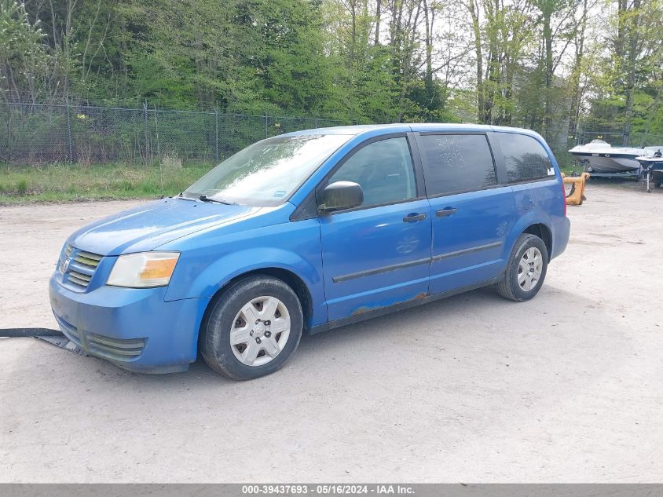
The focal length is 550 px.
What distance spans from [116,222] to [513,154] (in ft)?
13.1

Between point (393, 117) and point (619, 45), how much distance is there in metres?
13.2

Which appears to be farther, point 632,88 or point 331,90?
point 632,88

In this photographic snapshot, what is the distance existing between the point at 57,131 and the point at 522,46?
2384 centimetres

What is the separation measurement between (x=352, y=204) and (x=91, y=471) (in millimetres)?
2434

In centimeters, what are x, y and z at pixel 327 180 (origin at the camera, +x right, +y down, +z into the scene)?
(-3, -53, 432)

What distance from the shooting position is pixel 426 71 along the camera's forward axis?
29.9m

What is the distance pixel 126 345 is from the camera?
11.5 feet

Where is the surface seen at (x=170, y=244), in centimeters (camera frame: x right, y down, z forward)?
(-105, -3, 360)

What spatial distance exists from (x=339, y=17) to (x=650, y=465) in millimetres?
27077

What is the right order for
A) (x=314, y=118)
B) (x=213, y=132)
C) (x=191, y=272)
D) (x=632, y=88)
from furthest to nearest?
1. (x=632, y=88)
2. (x=314, y=118)
3. (x=213, y=132)
4. (x=191, y=272)

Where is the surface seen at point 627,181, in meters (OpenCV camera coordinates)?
(13.41, -3.03, 25.10)

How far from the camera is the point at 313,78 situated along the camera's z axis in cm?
2484

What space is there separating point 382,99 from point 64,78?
14.6 m

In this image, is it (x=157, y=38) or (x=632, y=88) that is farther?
(x=632, y=88)

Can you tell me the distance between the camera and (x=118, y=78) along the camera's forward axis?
25.0 metres

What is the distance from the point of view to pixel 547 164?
20.4 ft

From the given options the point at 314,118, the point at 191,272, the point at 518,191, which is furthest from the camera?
the point at 314,118

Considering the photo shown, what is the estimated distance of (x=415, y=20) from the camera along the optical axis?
1158 inches

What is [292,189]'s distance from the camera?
13.9ft

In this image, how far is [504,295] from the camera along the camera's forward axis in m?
5.89

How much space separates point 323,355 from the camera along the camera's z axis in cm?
445

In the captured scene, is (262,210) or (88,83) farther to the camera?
(88,83)
